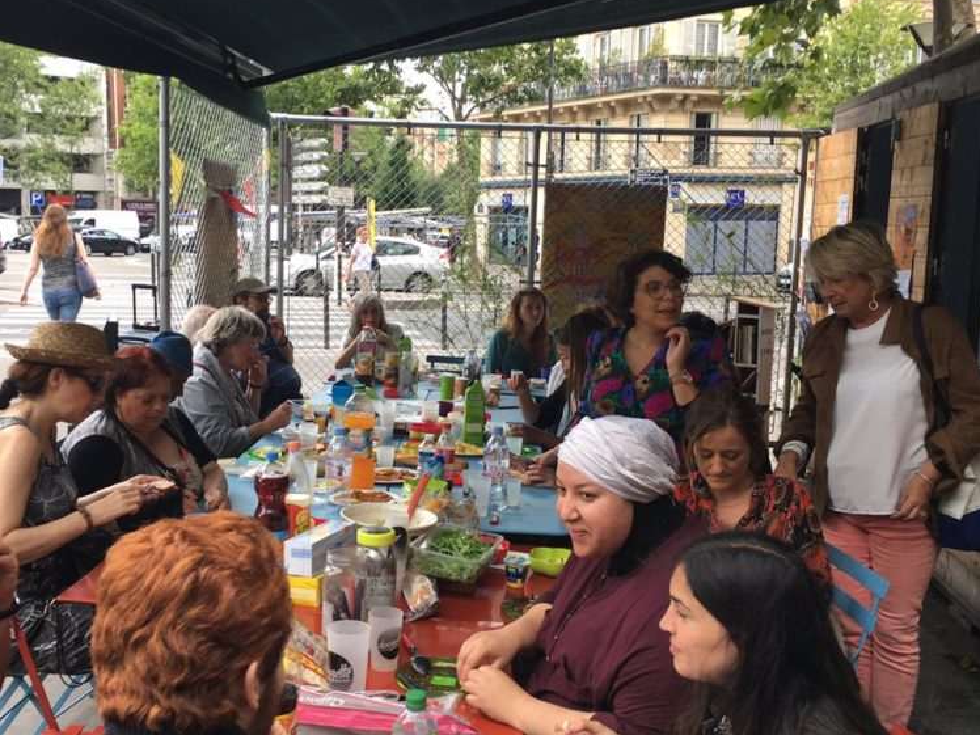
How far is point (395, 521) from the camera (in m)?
3.11
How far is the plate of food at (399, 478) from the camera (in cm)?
437.1
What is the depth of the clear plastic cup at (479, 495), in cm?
418.0
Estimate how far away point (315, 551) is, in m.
2.82
